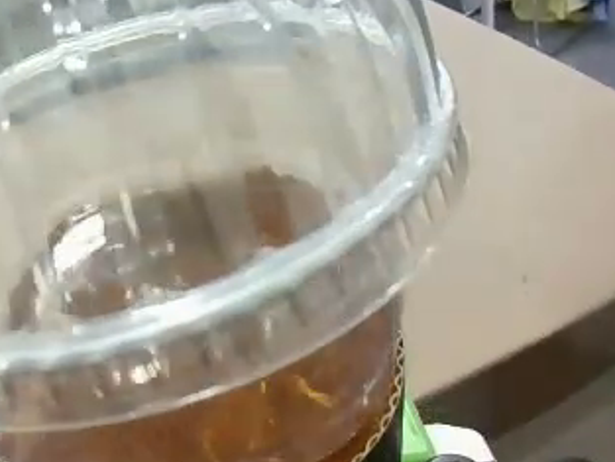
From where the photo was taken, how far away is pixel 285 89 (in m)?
0.076

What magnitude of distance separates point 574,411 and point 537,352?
0.103 ft

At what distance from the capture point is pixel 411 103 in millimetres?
82

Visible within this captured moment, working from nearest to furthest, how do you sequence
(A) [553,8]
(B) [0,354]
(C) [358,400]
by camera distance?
(B) [0,354] < (C) [358,400] < (A) [553,8]

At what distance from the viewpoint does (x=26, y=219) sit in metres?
0.072

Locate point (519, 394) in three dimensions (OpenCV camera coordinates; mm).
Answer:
(88, 67, 280)

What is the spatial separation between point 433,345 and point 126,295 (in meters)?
0.274

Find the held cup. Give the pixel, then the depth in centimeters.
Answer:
(130, 199), 7.4 centimeters

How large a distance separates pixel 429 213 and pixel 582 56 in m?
2.901

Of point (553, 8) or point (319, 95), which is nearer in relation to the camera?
point (319, 95)

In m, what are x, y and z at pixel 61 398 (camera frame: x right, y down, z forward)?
(-0.025, 0.018, 0.069)

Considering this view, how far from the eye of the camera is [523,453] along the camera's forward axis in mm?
269

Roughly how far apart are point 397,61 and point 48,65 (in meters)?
0.040

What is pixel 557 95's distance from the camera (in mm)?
527

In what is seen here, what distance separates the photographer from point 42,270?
0.072 m

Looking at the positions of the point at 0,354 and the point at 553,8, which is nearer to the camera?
the point at 0,354

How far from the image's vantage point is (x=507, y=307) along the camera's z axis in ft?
1.135

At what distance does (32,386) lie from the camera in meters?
0.068
